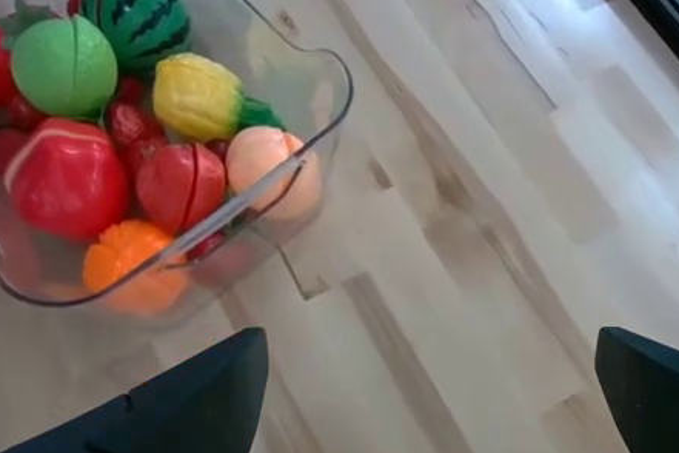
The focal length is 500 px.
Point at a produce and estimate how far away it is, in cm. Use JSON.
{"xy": [65, 174], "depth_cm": 25.1}
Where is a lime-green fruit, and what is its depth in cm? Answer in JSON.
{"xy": [65, 63], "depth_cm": 26.2}
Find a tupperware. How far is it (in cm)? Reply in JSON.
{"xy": [297, 79], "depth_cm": 35.7}
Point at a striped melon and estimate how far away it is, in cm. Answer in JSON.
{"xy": [140, 17], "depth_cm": 28.4}
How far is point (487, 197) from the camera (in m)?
0.344
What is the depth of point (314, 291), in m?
0.307
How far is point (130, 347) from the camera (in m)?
0.282
